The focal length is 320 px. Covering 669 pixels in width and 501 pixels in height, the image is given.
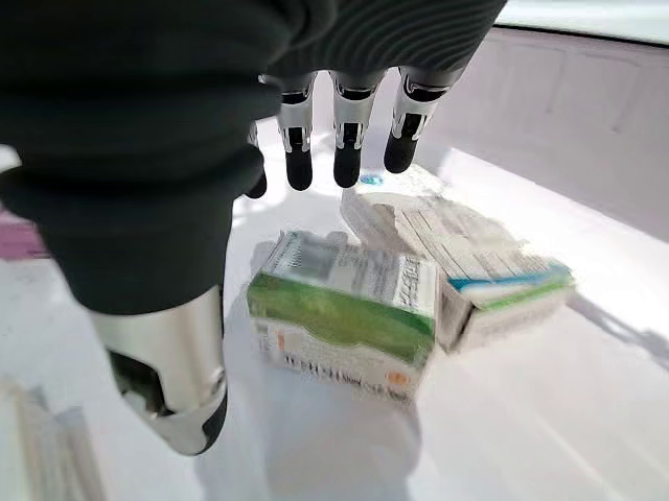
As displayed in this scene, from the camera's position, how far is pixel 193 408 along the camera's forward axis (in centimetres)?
7.2

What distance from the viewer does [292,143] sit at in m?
0.139

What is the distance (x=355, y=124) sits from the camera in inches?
5.08

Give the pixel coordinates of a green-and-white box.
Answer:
[345, 314]

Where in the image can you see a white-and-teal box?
(470,262)

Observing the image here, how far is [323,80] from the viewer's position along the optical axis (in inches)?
11.76

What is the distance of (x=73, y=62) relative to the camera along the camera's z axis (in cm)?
3.9

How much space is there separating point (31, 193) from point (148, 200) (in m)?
0.014

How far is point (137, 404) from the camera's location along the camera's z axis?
0.067 metres

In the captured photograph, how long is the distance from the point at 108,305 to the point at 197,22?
4.6 centimetres

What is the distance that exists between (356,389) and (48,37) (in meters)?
0.120

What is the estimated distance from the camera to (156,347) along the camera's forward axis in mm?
61

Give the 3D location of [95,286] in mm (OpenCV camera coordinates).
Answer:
(-38, 5, 53)

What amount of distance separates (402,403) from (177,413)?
7.6 cm

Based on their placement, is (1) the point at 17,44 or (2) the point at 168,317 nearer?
(1) the point at 17,44

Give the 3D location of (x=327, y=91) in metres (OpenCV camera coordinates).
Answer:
(-0.002, -0.154, 0.303)

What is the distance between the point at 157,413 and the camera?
6.9 centimetres
